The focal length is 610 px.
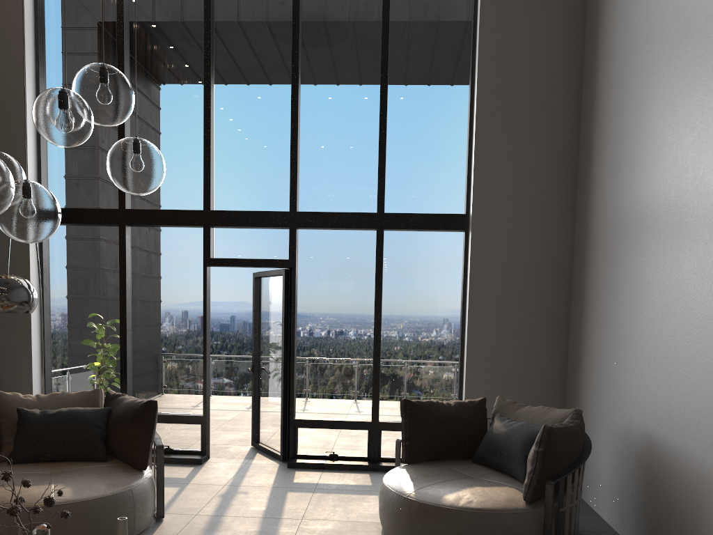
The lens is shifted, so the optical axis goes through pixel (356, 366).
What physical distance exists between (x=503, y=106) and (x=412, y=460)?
133 inches

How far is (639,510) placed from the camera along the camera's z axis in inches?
159

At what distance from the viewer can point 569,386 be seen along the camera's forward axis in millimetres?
5710

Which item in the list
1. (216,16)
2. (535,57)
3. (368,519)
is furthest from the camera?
(216,16)

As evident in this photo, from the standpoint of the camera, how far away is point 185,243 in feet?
20.2

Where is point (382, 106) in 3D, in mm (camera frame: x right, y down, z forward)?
(250, -2484, 5828)

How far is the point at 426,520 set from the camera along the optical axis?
3.81m

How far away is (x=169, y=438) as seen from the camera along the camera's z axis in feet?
20.7

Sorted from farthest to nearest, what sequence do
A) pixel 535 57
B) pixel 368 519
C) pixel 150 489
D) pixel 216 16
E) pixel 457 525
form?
pixel 216 16 > pixel 535 57 > pixel 368 519 > pixel 150 489 > pixel 457 525

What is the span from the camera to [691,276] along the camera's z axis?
3443mm

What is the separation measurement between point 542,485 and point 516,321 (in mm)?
2359

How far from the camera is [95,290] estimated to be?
20.5 ft

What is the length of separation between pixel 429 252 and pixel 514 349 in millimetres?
1257

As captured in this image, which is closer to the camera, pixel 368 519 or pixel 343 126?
pixel 368 519

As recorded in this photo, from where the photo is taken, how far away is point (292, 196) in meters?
5.95

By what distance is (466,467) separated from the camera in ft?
14.9

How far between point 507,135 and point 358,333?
91.3 inches

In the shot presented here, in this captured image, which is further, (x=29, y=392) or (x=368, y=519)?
(x=29, y=392)

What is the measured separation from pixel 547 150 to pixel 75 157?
4.62m

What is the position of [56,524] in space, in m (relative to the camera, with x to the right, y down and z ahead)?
(-1.79, 0.94, 3.62)

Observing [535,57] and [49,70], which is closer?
[535,57]

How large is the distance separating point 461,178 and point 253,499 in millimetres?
3598

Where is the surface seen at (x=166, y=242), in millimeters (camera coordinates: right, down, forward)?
(-1925, -1253, 6160)
